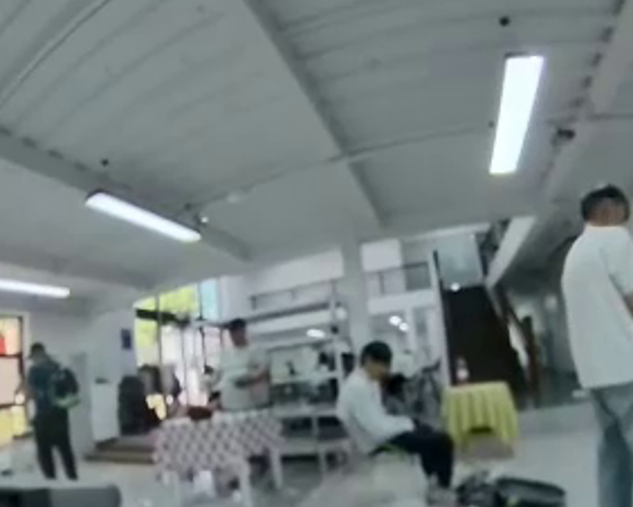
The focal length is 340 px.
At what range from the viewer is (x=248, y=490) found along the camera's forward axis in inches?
80.69

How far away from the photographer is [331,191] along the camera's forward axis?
3.498 m

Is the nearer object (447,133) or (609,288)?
(609,288)

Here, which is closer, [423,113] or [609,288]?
[609,288]

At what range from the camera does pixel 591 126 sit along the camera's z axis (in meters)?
2.174

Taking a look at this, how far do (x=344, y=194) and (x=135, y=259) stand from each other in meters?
2.877

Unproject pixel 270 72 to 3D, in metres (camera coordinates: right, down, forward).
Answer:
(-0.274, -1.038, 1.945)

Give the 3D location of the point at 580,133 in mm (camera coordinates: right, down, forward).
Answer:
(2028, -1101, 2278)

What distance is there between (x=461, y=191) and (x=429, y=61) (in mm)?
1880

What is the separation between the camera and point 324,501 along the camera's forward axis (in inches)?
82.07

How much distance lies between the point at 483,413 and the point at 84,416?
6012 mm

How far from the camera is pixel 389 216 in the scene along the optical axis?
4096 millimetres

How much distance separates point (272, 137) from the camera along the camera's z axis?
270.5cm

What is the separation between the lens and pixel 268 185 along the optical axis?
122.86 inches

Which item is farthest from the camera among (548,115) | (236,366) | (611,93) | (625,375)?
(236,366)

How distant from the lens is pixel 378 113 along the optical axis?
8.264 feet

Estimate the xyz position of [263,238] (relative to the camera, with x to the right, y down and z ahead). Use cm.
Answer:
(-67.7, -19.6, 445.5)

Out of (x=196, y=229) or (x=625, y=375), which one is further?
(x=196, y=229)

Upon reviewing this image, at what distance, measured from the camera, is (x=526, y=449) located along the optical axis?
7.687 ft

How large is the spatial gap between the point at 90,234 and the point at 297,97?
9.377 ft

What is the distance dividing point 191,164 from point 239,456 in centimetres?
237.1

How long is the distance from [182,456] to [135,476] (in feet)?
5.881

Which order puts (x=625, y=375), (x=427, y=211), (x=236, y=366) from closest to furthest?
(x=625, y=375) < (x=236, y=366) < (x=427, y=211)
